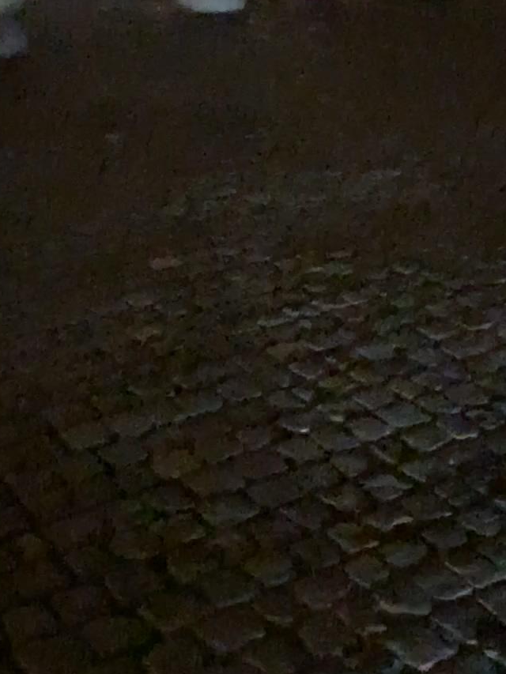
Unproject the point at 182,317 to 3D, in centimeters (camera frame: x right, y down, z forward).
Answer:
(-18, -5, 330)

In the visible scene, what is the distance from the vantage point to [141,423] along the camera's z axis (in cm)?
279

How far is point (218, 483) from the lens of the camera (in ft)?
8.44

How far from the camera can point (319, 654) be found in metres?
2.09

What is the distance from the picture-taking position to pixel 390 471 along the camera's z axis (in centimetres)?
261

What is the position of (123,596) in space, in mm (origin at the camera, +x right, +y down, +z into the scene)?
(-219, 438, 2244)

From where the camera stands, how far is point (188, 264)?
11.9 ft

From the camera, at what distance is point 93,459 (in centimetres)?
265

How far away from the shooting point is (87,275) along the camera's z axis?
3549mm

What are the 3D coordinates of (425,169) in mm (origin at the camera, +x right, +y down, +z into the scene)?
(621, -602, 4502)

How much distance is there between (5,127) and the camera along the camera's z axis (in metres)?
4.92

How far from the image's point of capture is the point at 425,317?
130 inches
